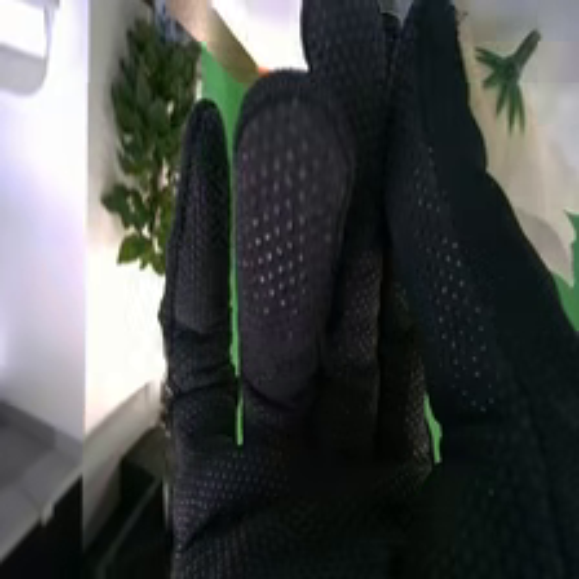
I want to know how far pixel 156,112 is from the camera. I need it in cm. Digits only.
253.8

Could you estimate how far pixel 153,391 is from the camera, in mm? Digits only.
3683

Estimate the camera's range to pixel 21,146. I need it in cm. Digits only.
248.6

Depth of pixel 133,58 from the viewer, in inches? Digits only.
99.7

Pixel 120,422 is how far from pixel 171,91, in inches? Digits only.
83.0

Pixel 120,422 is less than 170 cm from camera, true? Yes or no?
no

